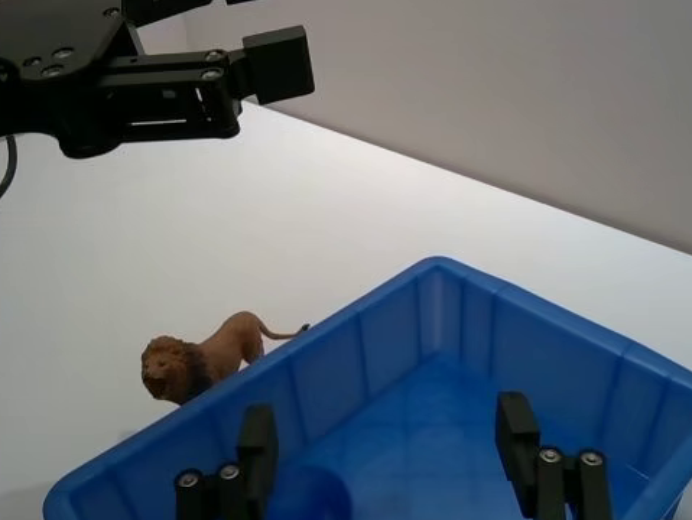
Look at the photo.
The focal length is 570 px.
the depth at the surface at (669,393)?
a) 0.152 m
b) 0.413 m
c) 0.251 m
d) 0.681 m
c)
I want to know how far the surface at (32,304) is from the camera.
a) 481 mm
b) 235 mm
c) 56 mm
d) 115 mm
a)
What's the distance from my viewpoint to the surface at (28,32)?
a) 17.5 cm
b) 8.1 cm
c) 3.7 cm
a)
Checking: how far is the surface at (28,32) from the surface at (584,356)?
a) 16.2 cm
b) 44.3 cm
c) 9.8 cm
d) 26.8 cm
d)
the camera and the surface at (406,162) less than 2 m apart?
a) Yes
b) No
a)
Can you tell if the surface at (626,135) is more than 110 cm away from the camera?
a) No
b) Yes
a)
